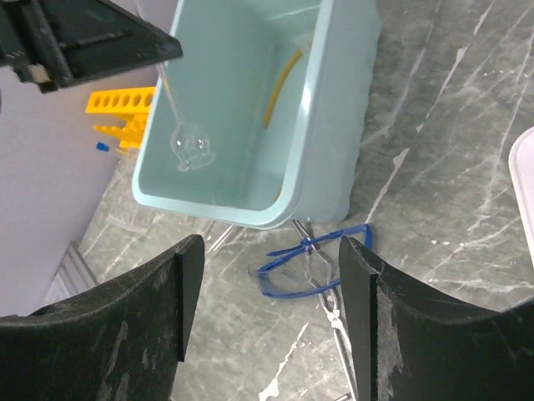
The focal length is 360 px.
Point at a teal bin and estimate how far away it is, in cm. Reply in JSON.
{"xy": [255, 175], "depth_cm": 48.4}
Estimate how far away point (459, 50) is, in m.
0.362
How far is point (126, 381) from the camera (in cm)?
7.6
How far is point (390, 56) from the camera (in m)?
0.406
